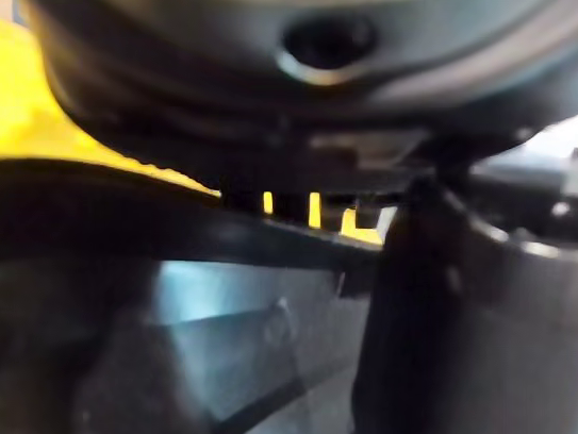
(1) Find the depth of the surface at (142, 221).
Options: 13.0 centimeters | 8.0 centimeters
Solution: 8.0 centimeters
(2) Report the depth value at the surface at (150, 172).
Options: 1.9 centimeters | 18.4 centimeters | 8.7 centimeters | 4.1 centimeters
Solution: 8.7 centimeters
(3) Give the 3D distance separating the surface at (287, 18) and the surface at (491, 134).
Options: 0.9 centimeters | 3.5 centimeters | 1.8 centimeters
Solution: 3.5 centimeters
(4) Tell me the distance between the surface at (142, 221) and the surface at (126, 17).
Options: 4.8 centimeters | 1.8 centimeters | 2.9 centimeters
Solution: 4.8 centimeters
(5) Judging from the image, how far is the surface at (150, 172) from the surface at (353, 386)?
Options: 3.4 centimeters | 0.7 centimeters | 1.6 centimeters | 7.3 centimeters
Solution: 7.3 centimeters
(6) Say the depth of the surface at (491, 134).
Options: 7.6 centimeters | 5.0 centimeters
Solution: 5.0 centimeters
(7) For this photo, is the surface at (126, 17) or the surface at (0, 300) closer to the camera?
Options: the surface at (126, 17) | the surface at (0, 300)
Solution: the surface at (126, 17)
